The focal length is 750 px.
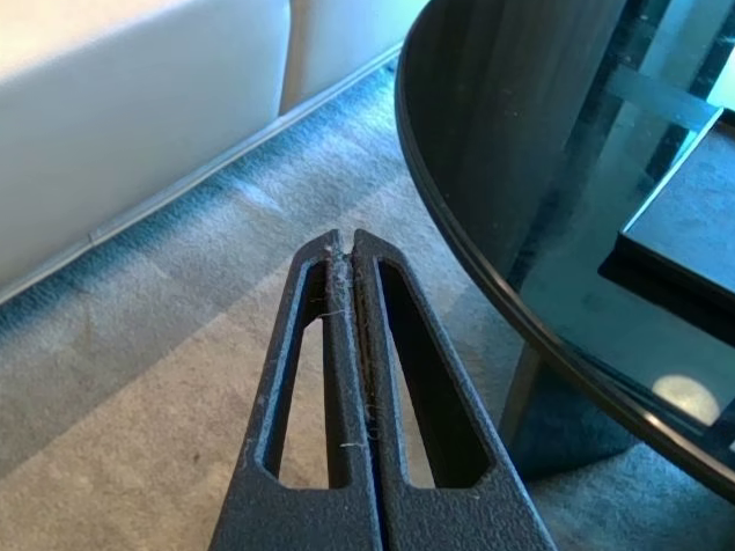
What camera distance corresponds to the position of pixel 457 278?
3.855 ft

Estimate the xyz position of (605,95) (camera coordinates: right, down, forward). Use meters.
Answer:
(0.225, -0.171, 0.758)

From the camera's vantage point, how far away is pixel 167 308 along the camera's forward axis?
1.07 meters

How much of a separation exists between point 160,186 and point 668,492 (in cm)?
76.1

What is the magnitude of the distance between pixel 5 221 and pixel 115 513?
0.35 meters

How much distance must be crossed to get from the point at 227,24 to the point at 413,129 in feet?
1.32

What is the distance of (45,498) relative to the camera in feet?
2.74

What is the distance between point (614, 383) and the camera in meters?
0.50

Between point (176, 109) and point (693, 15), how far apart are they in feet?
2.03

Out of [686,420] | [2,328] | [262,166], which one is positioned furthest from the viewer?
[262,166]

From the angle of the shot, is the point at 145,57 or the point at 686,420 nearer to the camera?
the point at 686,420

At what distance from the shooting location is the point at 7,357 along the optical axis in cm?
96.7

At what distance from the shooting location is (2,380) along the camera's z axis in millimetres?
939

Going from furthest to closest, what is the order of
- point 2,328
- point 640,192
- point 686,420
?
point 2,328, point 640,192, point 686,420

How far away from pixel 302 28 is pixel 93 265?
47.0 centimetres

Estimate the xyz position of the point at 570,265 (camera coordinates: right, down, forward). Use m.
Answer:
(0.148, -0.006, 0.579)

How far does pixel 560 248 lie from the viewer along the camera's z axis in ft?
1.94

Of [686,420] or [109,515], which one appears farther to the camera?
[109,515]

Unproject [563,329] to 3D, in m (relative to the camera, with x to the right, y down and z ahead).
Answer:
(0.131, 0.038, 0.530)

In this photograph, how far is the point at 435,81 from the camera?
734 millimetres

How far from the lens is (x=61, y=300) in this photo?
1054 mm

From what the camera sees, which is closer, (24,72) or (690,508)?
(24,72)

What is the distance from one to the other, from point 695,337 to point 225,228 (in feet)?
2.64
